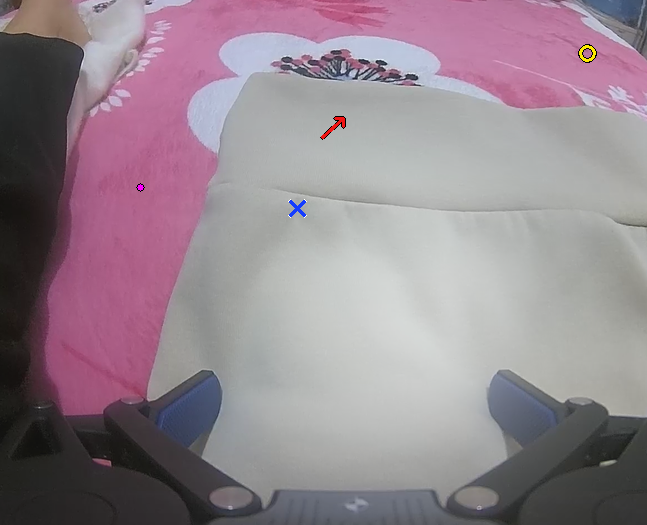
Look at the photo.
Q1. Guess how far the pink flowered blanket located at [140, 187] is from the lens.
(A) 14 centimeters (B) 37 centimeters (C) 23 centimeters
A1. C

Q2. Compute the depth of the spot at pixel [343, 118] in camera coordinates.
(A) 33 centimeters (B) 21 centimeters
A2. B

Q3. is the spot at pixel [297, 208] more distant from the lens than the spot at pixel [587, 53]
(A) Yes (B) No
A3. B

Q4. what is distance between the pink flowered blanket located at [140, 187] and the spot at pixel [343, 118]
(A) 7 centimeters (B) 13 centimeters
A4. B

